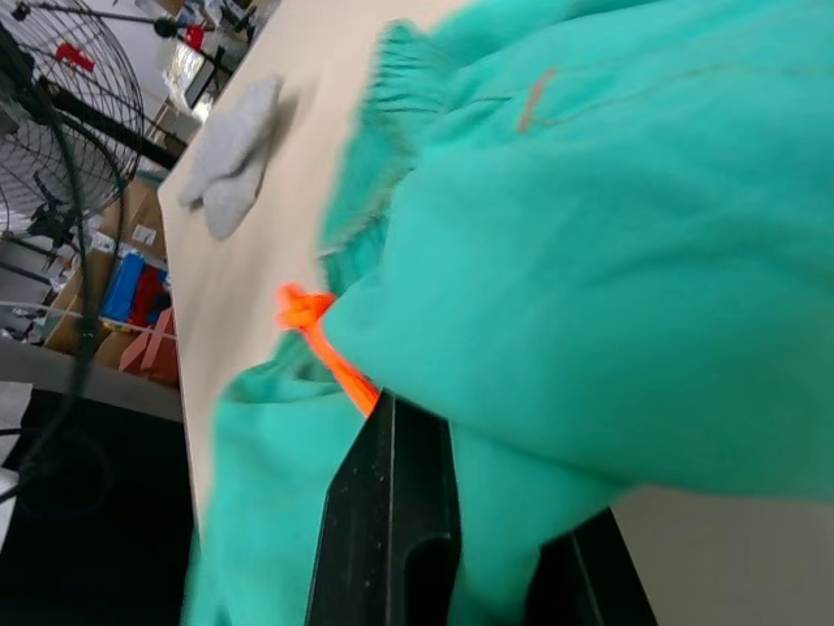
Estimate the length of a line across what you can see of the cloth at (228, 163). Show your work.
True size: about 12.8 cm
Edges: (208, 226), (256, 82)
Size in pixels = sqrt((256 - 208)^2 + (226 - 82)^2) = 152 px
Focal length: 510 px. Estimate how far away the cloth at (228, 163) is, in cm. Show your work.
Depth = focal length * true size / size in pixels = 510 * 12.8 / 152 = 42.9 cm
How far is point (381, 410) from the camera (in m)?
0.067
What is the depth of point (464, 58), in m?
0.169
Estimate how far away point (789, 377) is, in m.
0.081
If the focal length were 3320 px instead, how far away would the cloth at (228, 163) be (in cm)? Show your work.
Depth = focal length * true size / size in pixels = 3320 * 12.8 / 152 = 279.6 cm
